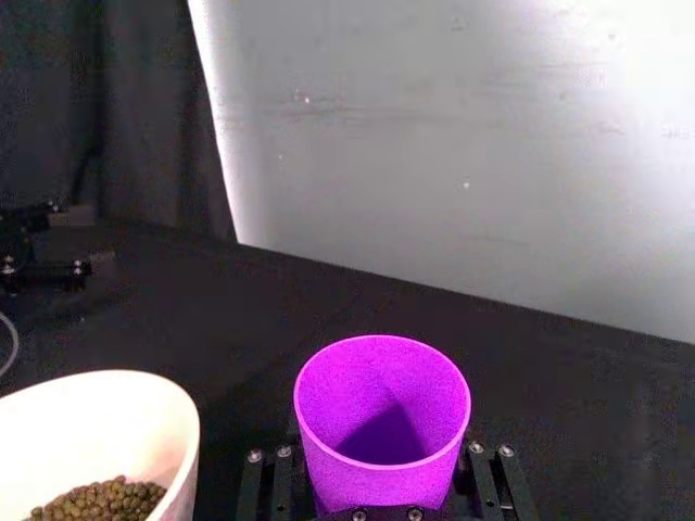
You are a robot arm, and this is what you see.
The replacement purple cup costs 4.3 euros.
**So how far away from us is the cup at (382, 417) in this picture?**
16.4 centimetres

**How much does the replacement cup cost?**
4.3 euros

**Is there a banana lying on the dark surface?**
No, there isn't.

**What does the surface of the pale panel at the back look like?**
It is mostly smooth and grey, with faint smudges and a few small light specks.

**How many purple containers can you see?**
There is one purple container.

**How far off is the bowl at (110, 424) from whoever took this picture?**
23.3 centimetres

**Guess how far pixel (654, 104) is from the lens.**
54.1 centimetres

